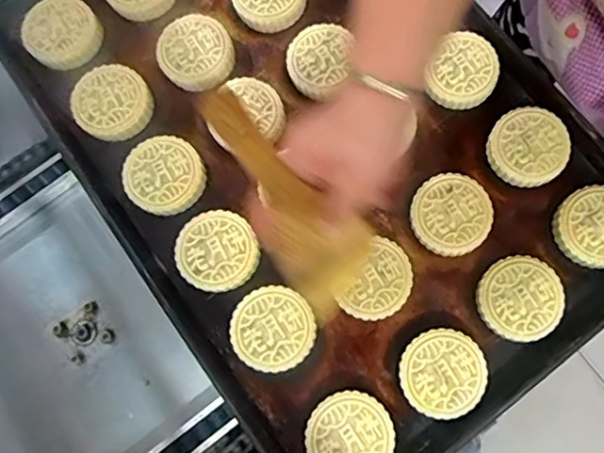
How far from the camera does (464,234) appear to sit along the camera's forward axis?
492mm

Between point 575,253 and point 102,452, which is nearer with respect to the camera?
point 575,253

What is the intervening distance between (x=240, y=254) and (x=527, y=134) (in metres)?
0.279

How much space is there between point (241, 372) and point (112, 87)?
29.3 centimetres

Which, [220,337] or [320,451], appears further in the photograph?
[220,337]

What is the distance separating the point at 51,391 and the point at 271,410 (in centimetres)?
21.1

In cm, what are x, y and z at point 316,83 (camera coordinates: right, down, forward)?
(1.5, -13.7, 53.3)

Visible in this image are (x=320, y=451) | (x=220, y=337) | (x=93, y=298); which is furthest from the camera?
(x=93, y=298)

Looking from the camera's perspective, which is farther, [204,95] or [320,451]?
[204,95]

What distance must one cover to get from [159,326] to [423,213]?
0.274 metres

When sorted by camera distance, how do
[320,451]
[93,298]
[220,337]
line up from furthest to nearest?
1. [93,298]
2. [220,337]
3. [320,451]

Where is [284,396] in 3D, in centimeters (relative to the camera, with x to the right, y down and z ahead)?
(-1.4, 14.6, 51.1)

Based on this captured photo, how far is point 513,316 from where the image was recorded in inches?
18.67

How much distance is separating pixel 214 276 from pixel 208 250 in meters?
0.023

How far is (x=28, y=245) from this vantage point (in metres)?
0.597

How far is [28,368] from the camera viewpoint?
57.4 centimetres

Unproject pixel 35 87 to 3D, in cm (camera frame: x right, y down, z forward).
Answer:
(-26.0, -13.9, 57.8)

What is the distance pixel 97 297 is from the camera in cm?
57.9

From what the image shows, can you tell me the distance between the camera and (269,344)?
493mm

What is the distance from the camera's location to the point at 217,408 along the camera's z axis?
1.702 feet

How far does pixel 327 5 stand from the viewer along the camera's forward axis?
561 millimetres

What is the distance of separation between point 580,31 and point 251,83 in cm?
35.6

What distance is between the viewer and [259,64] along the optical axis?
563 mm
